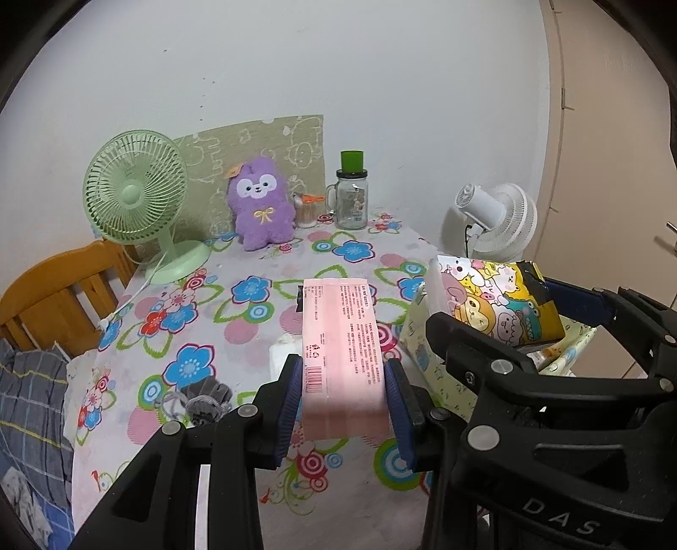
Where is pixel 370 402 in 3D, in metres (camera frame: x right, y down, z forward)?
(0.013, 0.048, 0.109)

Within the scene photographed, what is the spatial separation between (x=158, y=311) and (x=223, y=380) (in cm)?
22.6

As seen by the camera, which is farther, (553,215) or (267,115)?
(553,215)

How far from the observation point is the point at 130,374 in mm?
278

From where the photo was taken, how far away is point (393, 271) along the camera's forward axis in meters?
0.461

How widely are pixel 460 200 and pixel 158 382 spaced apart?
34.18 inches

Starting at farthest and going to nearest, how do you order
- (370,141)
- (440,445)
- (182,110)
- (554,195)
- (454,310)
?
1. (554,195)
2. (370,141)
3. (182,110)
4. (454,310)
5. (440,445)

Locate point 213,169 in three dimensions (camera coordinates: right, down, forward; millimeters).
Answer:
(-313, -310, 531)

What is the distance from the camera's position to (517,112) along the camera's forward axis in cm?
66.6

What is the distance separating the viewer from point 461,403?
0.207m

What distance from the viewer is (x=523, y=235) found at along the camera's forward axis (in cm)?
62.4

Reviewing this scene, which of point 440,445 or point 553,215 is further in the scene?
point 553,215

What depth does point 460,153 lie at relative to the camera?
728mm

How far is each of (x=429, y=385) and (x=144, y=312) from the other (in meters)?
0.490

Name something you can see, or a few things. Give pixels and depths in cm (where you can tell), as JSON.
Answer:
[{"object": "white pack", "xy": [284, 356]}, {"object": "flowered table", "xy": [178, 296], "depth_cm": 42.4}, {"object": "grey drawstring pouch", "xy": [203, 402], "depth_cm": 22.3}, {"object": "purple plush", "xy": [260, 203], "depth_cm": 51.8}, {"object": "wooden chair", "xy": [55, 288]}, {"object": "pink tissue pack", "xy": [341, 347], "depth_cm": 12.5}]

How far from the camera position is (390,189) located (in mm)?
732

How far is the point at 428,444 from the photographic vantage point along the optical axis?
0.065 metres

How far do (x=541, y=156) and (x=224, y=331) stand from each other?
1.413 metres
